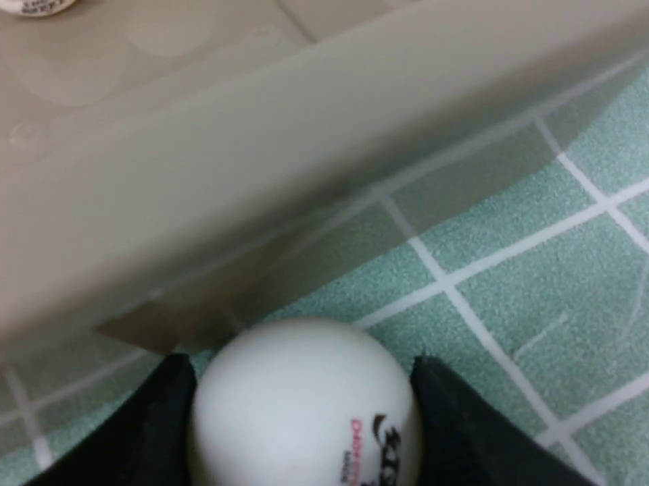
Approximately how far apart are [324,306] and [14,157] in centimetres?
9.7

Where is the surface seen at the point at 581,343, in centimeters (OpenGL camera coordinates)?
(5.8, -2.3, -14.1)

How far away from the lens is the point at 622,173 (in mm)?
168

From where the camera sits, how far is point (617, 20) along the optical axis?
5.9 cm

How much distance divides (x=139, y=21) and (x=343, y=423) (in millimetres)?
158

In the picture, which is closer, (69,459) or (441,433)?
(69,459)

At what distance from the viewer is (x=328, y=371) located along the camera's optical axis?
96 millimetres

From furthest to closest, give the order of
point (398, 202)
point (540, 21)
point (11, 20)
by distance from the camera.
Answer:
point (11, 20) > point (398, 202) > point (540, 21)

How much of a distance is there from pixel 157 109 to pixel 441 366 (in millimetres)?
113

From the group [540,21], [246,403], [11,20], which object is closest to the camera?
[540,21]

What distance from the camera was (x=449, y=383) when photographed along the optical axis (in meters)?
0.104

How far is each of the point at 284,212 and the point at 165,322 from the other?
58mm

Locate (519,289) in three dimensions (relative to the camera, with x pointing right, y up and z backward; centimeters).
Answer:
(4.6, -1.1, -14.8)

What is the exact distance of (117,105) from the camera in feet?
0.579

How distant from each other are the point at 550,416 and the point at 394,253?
0.050m

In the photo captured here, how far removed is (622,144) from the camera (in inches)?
6.84

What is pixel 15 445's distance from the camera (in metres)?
0.119

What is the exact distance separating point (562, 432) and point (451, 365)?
2.6 centimetres

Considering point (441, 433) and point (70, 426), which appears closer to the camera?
point (441, 433)

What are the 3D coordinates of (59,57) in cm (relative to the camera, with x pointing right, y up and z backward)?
(-8.2, 5.8, -18.7)

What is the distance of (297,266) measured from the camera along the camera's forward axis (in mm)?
115

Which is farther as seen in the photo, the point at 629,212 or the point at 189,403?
the point at 629,212

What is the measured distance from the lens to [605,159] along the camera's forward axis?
0.170m
